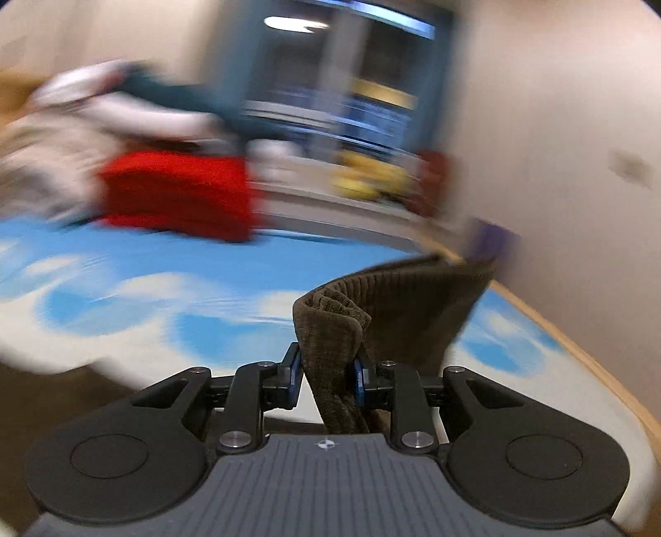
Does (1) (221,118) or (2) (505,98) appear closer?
(1) (221,118)

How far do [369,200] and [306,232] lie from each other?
486 mm

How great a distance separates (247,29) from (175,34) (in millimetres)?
723

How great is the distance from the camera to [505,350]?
2.051 ft

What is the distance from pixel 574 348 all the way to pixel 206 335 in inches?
35.07

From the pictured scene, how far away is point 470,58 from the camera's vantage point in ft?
5.191

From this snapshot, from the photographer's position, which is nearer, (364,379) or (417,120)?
(364,379)

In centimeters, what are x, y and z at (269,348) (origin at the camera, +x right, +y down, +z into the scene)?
(-9.5, 11.6, 49.3)

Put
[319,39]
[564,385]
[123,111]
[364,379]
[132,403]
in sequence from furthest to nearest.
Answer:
[319,39]
[123,111]
[564,385]
[364,379]
[132,403]

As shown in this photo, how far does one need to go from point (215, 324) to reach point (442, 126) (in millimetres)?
1892

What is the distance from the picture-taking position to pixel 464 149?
147.1 centimetres

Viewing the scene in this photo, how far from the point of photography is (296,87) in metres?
2.008

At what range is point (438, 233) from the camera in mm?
1579

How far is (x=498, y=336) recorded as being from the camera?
2.265 ft

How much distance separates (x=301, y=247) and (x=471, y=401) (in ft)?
3.256

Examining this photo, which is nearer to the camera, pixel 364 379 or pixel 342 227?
pixel 364 379

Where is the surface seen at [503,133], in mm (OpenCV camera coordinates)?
(999, -820, 1424)

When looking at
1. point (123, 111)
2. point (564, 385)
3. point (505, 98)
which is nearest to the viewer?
point (564, 385)

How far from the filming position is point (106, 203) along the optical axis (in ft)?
2.666

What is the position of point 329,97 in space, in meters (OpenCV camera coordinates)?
(0.013, -1.352, 2.057)

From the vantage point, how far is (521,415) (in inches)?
2.29

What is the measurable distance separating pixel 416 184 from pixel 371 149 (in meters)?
0.765

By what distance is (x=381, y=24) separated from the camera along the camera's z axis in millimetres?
1841
